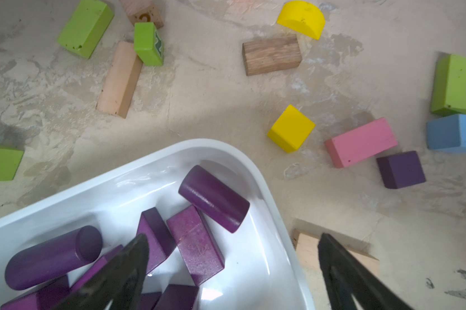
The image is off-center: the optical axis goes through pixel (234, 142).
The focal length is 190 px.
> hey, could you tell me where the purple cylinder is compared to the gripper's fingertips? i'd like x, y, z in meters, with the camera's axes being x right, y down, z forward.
(-0.018, -0.004, 0.070)
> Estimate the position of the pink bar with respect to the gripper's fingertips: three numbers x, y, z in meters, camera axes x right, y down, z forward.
(0.127, -0.050, 0.094)
